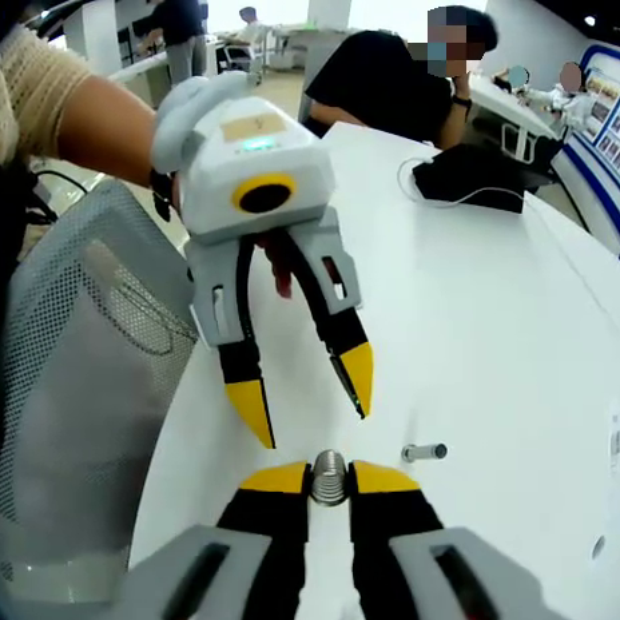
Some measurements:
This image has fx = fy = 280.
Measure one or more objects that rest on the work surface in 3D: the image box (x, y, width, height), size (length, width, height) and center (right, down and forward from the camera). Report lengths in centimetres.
- small metal cylinder: [401, 444, 47, 18]; [1.5, 1.2, 5.9]; [8.5, 11.0, 18.7] cm

